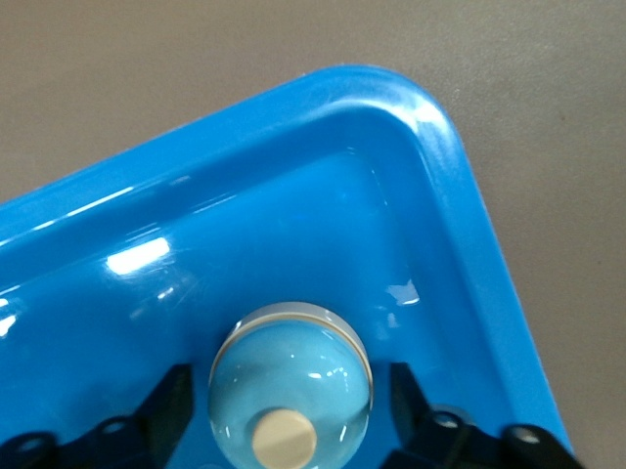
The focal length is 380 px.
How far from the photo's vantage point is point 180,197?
0.13 metres

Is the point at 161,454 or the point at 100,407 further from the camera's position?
the point at 100,407

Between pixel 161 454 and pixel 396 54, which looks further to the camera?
pixel 396 54

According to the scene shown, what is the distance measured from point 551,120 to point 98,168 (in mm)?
164

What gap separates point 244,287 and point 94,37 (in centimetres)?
11.4

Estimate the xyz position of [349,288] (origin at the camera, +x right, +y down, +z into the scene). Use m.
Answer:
(0.014, 0.021, 0.153)

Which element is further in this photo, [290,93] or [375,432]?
[375,432]

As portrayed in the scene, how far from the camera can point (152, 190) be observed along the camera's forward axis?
0.12 meters

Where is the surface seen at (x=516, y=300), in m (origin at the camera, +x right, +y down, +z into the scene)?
(0.065, 0.021, 0.122)

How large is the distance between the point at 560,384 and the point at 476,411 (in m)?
0.04

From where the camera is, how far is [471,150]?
0.15 meters

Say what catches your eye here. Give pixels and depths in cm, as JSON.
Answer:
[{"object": "blue bell", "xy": [290, 380], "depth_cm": 12.2}]

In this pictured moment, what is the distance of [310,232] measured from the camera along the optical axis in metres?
0.15

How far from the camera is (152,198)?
124mm

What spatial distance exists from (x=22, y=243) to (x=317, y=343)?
3.93 inches

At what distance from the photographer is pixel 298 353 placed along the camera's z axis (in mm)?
126

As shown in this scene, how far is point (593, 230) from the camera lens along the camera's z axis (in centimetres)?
15.2

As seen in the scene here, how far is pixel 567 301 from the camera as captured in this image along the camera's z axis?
15.5cm
